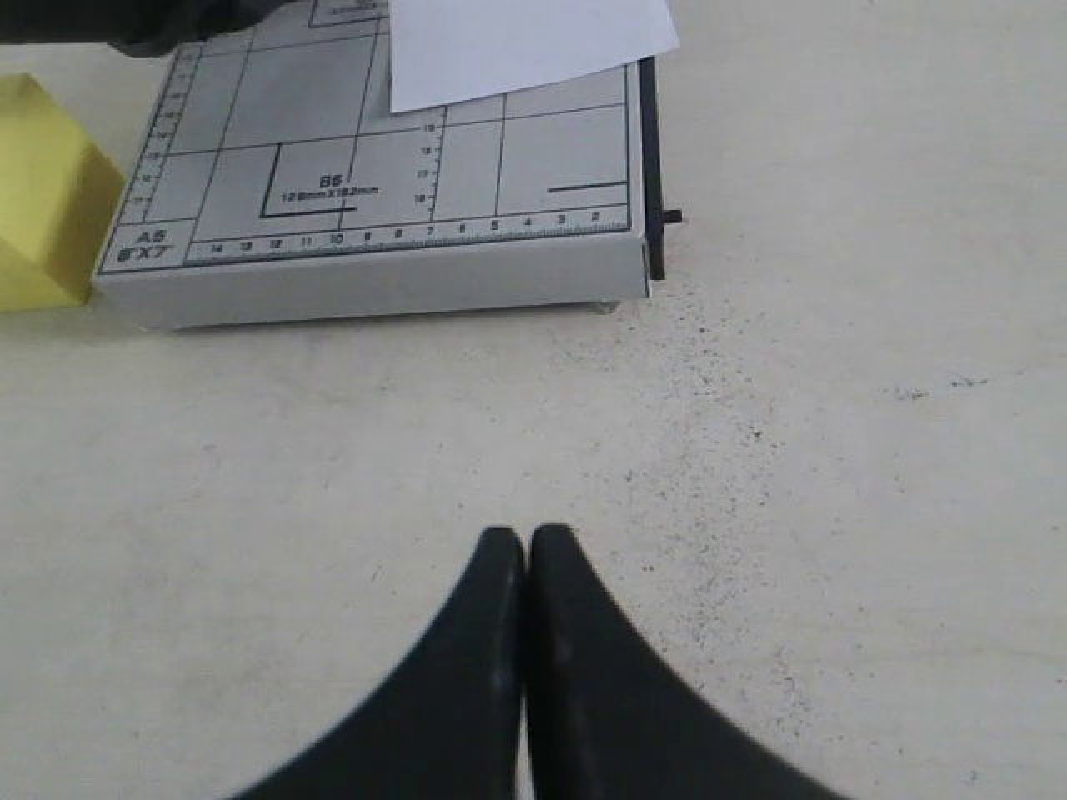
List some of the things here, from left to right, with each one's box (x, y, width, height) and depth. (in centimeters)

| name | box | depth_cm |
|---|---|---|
| yellow block | [0, 75, 123, 237] | 30.3 |
| gray paper cutter | [93, 0, 571, 328] | 27.3 |
| white paper sheet | [390, 0, 289, 112] | 29.0 |

